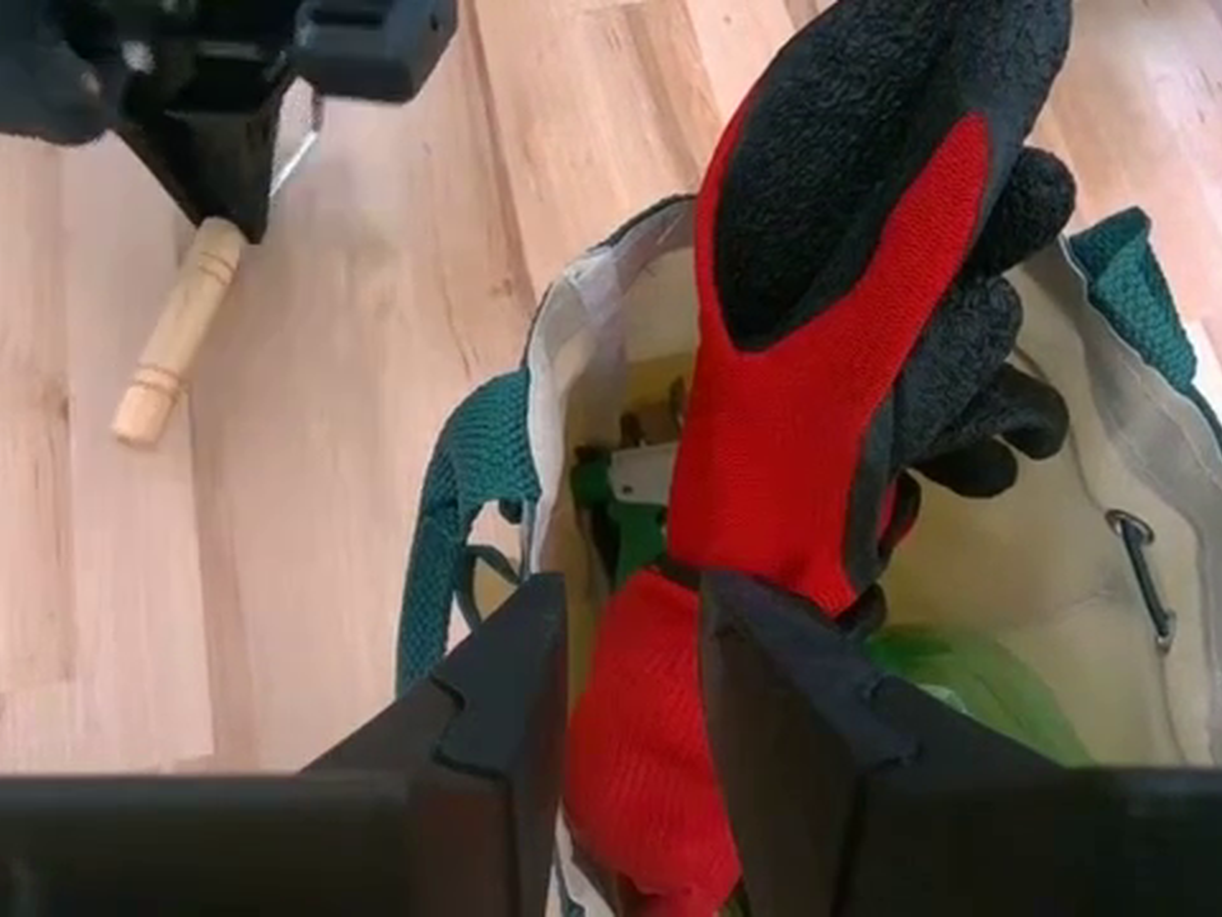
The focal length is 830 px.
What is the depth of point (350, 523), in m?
0.303
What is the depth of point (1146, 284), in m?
0.160
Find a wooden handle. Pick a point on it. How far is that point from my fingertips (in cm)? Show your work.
Where the fingertips would meet: at (640, 604), depth ≈ 10.9 cm
Wooden handle: at (154, 390), depth ≈ 31.0 cm
Ahead = object depth − fingertip depth = 31.0 − 10.9 = 20.1 cm
Right of the fingertips ≈ -16.4 cm
Down from the fingertips ≈ -4.6 cm
Distance = √(ahead² + right² + down²) = √(20.1² + (-16.4)² + (-4.6)²) = 26.3 cm
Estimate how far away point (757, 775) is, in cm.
8.3
